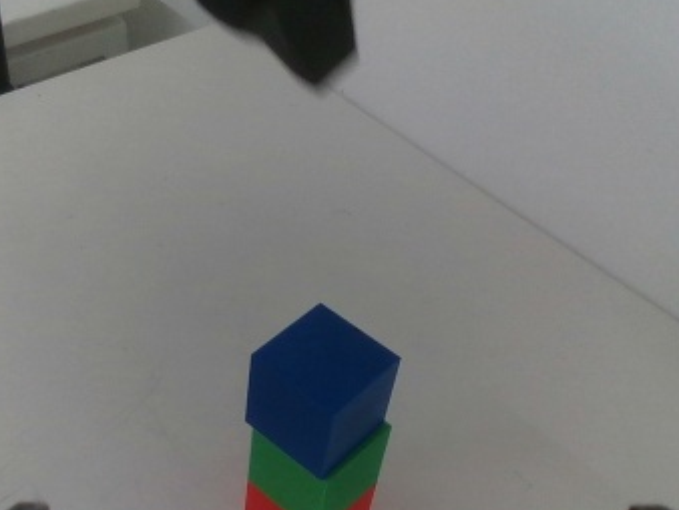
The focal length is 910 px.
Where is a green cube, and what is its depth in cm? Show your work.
Position in the image: (310, 496)
Edge pixels: (256, 484), (376, 477)
Size in pixels = sqrt((376 - 256)**2 + (484 - 477)**2) = 120 px
True size ~ 6.1 cm
Depth = focal length * true size / size in pixels = 910 * 6.1 / 120 = 46.3 cm
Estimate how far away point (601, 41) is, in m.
0.617
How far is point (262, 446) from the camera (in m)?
0.443
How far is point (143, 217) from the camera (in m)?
0.689
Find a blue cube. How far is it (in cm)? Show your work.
Position in the image: (324, 372)
Edge pixels: (275, 442), (361, 331)
Size in pixels = sqrt((361 - 275)**2 + (442 - 331)**2) = 140 px
True size ~ 6.6 cm
Depth = focal length * true size / size in pixels = 910 * 6.6 / 140 = 42.9 cm
